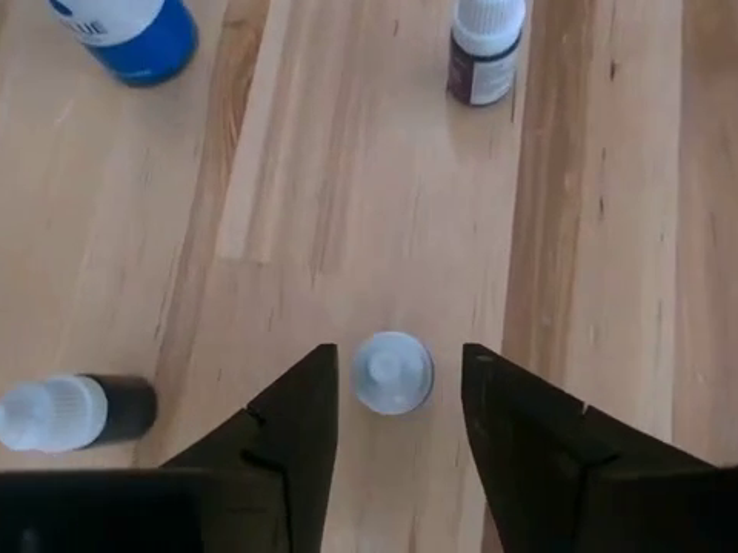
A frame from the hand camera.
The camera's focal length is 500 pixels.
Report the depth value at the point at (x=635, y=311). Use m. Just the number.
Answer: 0.14
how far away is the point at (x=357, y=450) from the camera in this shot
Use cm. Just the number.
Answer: 13
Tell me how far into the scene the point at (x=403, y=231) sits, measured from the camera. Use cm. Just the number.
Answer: 15
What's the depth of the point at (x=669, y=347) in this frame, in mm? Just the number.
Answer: 132
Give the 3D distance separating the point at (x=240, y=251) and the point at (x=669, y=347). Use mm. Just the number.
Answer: 122
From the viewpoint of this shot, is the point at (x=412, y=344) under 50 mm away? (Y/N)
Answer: N.
